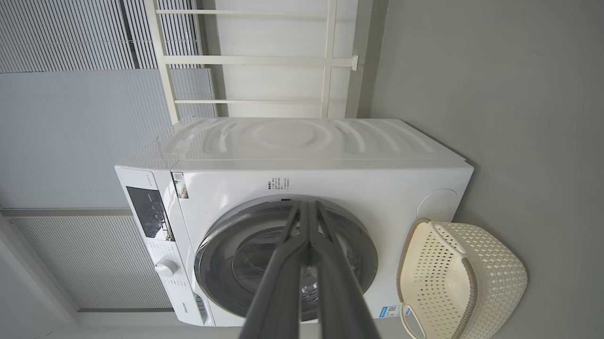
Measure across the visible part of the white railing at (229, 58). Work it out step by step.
True size ≈ 77.8 cm
Edges: (157, 61), (332, 55)
Apparent size = √((332 − 157)² + (61 − 55)²) = 175 px
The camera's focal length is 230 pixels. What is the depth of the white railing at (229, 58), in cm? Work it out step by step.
Depth = focal length × true size ÷ apparent size = 230 × 77.8 ÷ 175 = 102.3 cm
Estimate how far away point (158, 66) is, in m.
1.014
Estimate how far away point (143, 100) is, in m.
1.169
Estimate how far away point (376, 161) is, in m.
0.497
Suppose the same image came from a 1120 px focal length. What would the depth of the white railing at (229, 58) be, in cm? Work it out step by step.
Depth = focal length × true size ÷ apparent size = 1120 × 77.8 ÷ 175 = 497.9 cm
